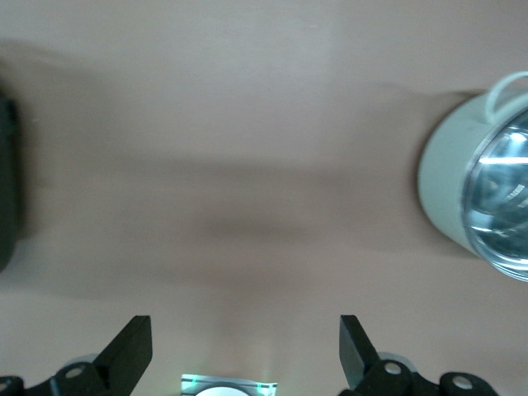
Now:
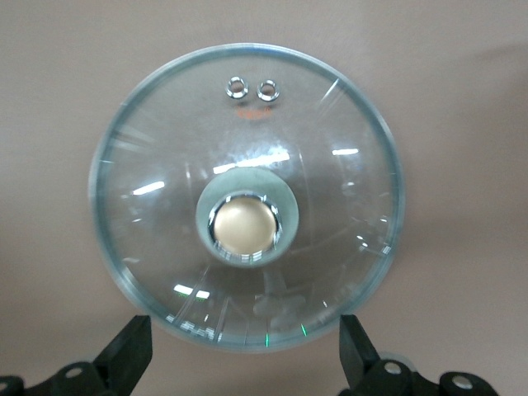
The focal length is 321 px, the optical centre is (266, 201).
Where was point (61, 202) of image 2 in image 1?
[155, 91]
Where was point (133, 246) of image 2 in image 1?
[184, 125]
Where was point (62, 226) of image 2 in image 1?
[152, 104]
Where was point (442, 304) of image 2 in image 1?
[328, 203]
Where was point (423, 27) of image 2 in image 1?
[356, 61]
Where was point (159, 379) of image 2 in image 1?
[176, 199]
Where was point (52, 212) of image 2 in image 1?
[149, 95]
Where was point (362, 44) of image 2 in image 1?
[325, 60]
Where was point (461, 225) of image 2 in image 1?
[348, 165]
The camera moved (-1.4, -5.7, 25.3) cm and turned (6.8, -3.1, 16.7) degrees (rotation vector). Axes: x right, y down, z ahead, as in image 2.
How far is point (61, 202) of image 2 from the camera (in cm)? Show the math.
Same point in image 1: (155, 91)
Lens distortion: small
With the camera's turn undone = (155, 91) rotated by (-6.8, 3.1, -16.7) degrees = (156, 165)
Shift in x = 156 − 61 = 95 px
Pixels from centre = 156 − 266 = -110 px
Depth = (focal length × move right − pixels from centre × move ahead) ÷ shift = (321 × (-1.4) − (-110) × 25.3) ÷ 95 = (-449.4 − (-2783)) ÷ 95 = 2333.6 ÷ 95 = 24.6 cm
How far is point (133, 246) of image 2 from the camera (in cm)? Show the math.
Same point in image 1: (184, 125)
Lens distortion: small
With the camera's turn undone = (184, 125) rotated by (-6.8, 3.1, -16.7) degrees = (191, 188)
Shift in x = 191 − 133 = 58 px
Pixels from centre = 191 − 266 = -75 px
Depth = (focal length × move right − pixels from centre × move ahead) ÷ shift = (321 × (-1.4) − (-75) × 25.3) ÷ 58 = (-449.4 − (-1897.5)) ÷ 58 = 1448.1 ÷ 58 = 25.0 cm
